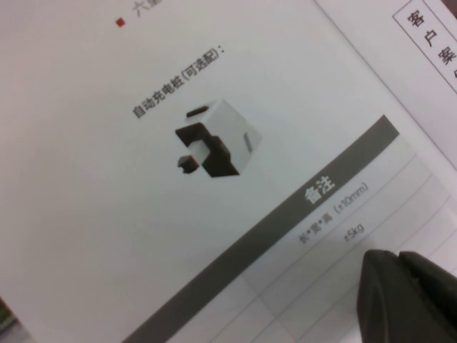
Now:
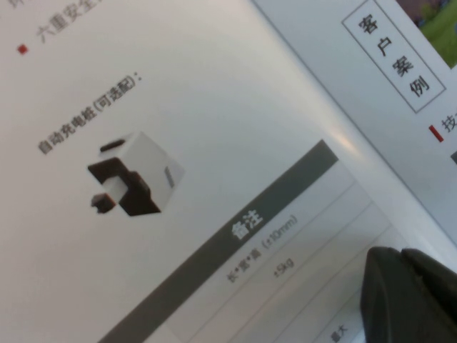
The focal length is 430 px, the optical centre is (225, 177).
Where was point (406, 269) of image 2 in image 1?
on the gripper
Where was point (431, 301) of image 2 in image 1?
on the gripper
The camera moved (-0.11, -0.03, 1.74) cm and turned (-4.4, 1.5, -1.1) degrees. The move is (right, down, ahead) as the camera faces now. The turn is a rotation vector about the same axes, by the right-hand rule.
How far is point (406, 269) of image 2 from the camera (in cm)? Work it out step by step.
Same point in image 1: it moves with the camera, so can't triangulate
Depth by eye ≈ 9.8 cm
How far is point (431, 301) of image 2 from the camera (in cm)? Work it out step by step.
Same point in image 1: it moves with the camera, so can't triangulate
Depth by eye ≈ 8.5 cm
